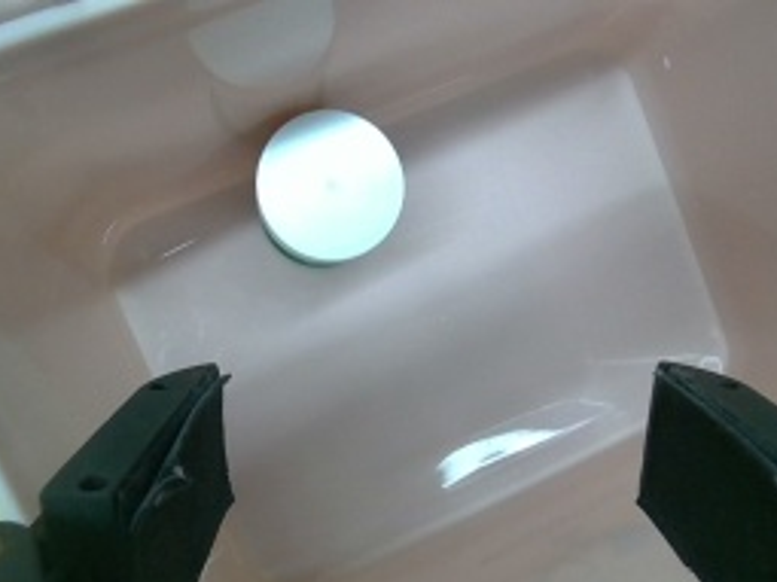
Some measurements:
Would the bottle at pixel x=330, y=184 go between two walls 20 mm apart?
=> no
